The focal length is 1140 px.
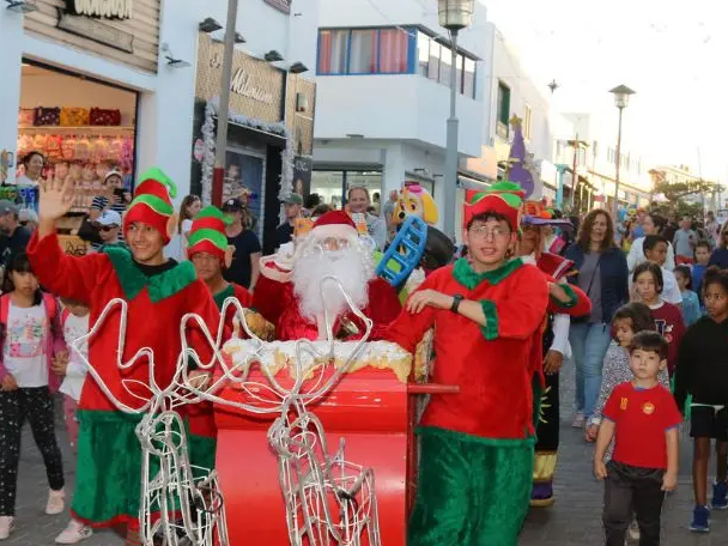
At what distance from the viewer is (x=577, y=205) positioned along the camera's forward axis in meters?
49.5

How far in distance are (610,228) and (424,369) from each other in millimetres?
5016

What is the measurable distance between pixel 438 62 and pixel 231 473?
30.1 metres

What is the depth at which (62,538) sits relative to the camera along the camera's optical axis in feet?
20.4

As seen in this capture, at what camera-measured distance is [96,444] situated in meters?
4.71

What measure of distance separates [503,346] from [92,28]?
1180 centimetres

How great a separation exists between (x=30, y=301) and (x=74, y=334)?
1.11ft

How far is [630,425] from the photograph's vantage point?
227 inches

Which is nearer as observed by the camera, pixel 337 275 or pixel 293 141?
pixel 337 275

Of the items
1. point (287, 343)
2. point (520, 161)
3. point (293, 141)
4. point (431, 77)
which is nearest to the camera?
point (287, 343)

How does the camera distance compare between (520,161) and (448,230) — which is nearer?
(520,161)

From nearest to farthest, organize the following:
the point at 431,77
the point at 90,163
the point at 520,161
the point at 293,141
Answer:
the point at 520,161 < the point at 90,163 < the point at 293,141 < the point at 431,77

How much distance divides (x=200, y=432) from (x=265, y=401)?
1.00 meters

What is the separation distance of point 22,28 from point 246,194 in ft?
11.0

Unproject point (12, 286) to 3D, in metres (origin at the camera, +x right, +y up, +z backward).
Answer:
(-2.26, -0.09, -7.34)

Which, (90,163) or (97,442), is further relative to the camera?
(90,163)

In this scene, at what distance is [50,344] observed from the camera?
22.9 ft

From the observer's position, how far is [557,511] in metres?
7.25

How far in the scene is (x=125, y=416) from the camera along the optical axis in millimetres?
4695

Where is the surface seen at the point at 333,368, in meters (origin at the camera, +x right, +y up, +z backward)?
(-0.12, -0.37, -4.36)

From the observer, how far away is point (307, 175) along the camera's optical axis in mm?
23469

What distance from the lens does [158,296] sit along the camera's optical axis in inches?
188

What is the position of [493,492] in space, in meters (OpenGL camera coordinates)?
(0.57, -0.96, -4.93)
